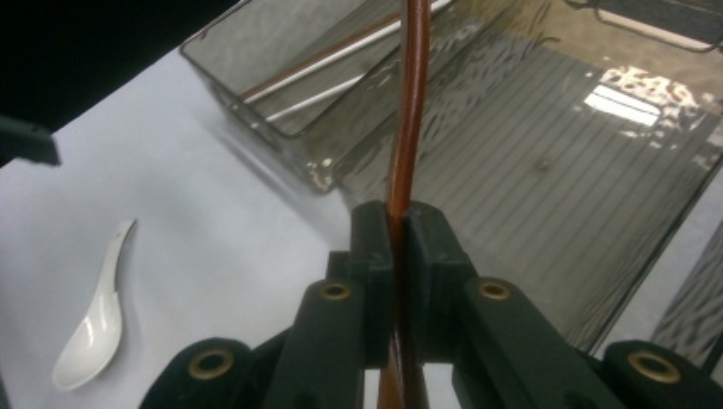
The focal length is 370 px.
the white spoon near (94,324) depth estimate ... 27 centimetres.
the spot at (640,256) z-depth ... 23 centimetres.
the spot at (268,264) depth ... 28 centimetres.
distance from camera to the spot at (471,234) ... 26 centimetres.
